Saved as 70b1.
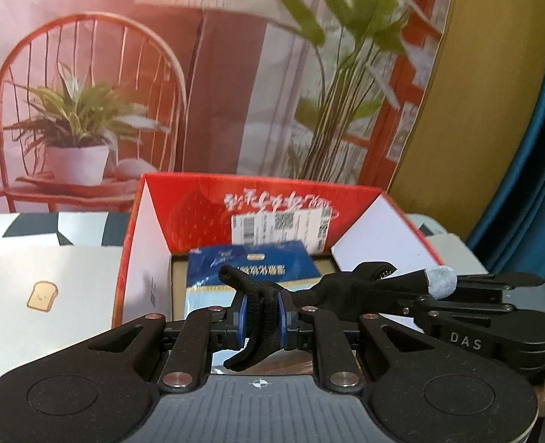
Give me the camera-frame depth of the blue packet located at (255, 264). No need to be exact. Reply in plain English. 27 cm.
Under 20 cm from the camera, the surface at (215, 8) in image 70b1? No.
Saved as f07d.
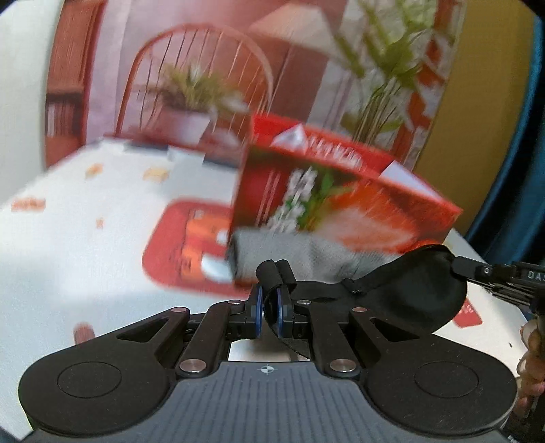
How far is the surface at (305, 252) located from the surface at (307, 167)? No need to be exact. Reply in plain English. Close to 8 cm.
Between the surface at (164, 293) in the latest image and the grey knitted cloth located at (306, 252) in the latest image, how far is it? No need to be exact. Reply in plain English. Roughly 14 cm.
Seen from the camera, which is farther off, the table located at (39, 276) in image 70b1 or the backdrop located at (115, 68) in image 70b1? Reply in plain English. I think the backdrop.
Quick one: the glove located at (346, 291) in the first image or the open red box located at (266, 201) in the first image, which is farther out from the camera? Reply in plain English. The open red box.
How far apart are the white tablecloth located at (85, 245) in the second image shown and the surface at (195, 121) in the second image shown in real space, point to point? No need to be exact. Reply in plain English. Best guess: 48 cm.
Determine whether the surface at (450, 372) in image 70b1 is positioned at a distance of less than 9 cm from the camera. Yes.
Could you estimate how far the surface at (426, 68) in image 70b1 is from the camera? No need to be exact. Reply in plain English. Approximately 47 cm.
